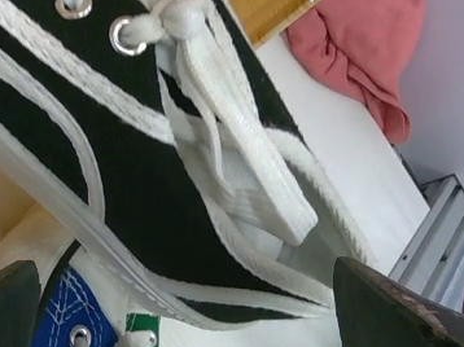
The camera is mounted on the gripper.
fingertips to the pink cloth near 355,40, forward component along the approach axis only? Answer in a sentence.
The pink cloth near 355,40 lies ahead of the gripper tips, along the gripper axis, by 35.5 centimeters.

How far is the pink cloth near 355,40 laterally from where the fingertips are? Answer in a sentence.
Relative to the jaws, the side-to-side position of the pink cloth near 355,40 is 16.5 centimeters right.

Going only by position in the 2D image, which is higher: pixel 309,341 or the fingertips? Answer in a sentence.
In the 2D image, the fingertips appear higher than pixel 309,341.

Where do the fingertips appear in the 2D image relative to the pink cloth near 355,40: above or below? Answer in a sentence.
The fingertips appear below the pink cloth near 355,40 in the 2D image.

